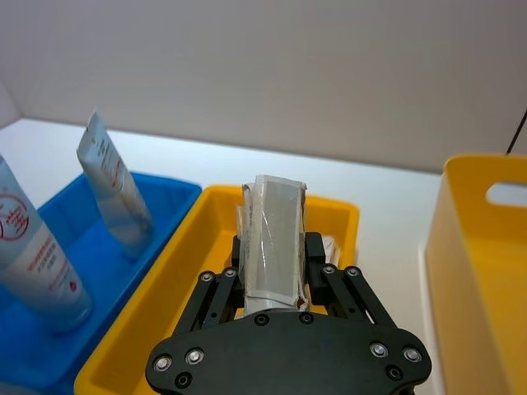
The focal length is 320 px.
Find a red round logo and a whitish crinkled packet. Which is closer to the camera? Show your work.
Red round logo: at (12, 217), depth: about 25.0 cm
Whitish crinkled packet: at (276, 210), depth: about 14.9 cm
Comparison: 14.9 < 25.0
Closer to the camera: whitish crinkled packet
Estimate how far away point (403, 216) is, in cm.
41.1
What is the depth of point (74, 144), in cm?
60.1
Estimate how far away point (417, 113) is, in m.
0.414
